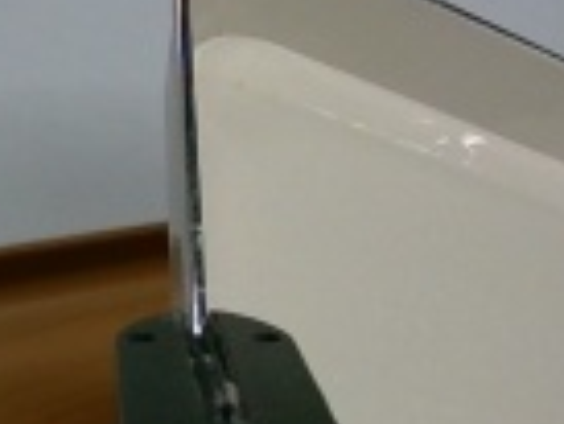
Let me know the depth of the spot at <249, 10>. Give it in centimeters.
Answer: ~18.3cm.
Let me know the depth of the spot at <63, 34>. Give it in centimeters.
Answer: ~29.0cm.
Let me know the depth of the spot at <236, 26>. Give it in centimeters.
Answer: ~18.4cm.
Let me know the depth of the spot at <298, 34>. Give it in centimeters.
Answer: ~19.0cm.
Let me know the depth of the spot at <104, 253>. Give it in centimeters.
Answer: ~22.6cm.
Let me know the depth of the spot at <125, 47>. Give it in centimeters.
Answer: ~30.1cm.
